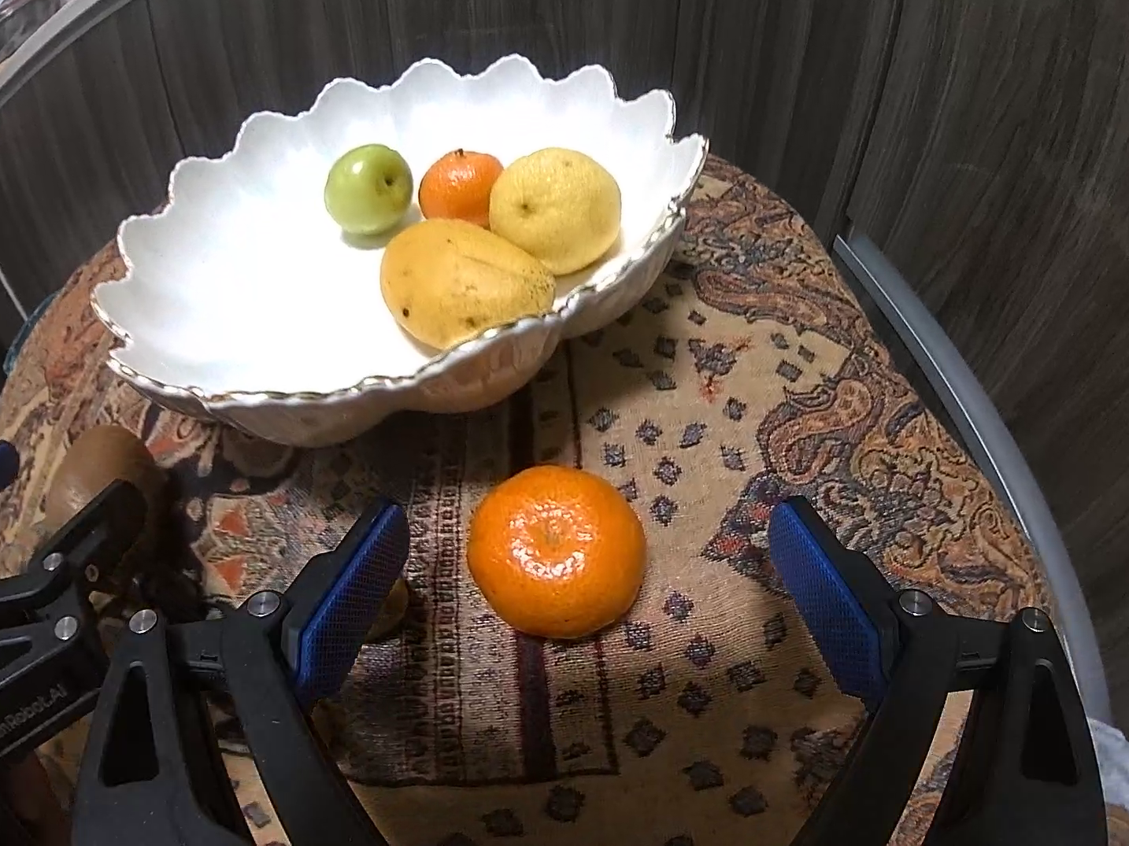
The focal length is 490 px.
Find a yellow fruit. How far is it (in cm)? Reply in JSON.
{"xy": [556, 201], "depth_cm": 17.2}
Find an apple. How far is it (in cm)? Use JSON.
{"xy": [368, 193], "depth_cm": 21.0}
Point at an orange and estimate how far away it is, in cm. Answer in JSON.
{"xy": [556, 542], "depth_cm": 10.7}
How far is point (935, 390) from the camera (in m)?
0.286
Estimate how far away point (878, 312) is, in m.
0.350
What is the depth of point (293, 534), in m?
0.135
